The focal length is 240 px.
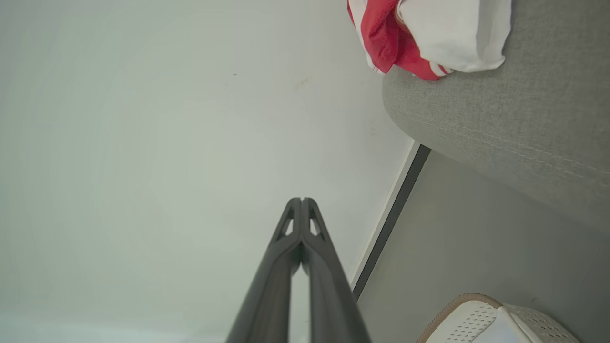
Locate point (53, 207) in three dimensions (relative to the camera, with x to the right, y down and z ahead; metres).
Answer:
(-0.760, 0.052, 0.666)

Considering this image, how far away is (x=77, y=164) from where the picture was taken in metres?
0.623

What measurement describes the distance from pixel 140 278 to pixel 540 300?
1.092 m

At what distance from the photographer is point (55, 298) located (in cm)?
80.9

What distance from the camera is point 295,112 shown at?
24.43 inches

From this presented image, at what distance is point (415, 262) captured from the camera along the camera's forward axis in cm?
70.6

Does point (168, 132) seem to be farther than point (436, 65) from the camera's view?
Yes

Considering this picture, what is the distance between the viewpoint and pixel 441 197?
655 mm

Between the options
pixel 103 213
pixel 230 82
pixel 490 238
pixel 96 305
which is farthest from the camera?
pixel 96 305

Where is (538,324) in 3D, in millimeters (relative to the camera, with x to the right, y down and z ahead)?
(345, 196, 312)

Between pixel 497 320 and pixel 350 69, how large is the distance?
60.4 cm

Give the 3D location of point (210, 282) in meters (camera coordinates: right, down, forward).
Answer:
(-0.339, 0.338, 0.838)

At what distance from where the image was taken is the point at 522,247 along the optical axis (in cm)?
42.6

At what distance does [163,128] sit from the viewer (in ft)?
1.995

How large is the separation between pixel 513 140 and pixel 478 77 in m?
0.062

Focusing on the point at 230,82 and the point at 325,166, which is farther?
the point at 325,166

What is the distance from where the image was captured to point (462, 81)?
0.205 metres

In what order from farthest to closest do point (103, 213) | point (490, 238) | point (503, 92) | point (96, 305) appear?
point (96, 305)
point (103, 213)
point (490, 238)
point (503, 92)

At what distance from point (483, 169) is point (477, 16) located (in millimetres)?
142

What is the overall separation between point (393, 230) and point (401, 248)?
8.1 centimetres

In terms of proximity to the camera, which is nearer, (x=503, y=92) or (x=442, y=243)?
(x=503, y=92)

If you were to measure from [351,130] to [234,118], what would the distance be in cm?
32.5

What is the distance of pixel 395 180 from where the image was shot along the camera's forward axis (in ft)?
2.406
